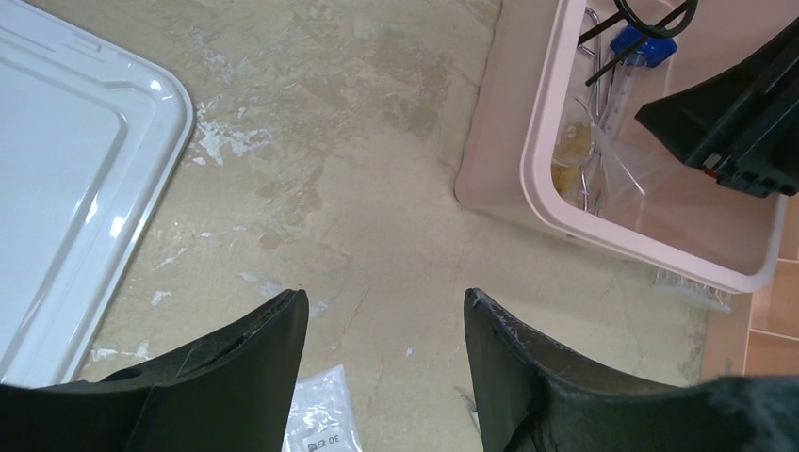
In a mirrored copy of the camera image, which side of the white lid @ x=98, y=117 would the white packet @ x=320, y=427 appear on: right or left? Left.
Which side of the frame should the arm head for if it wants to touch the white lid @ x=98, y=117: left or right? Left.
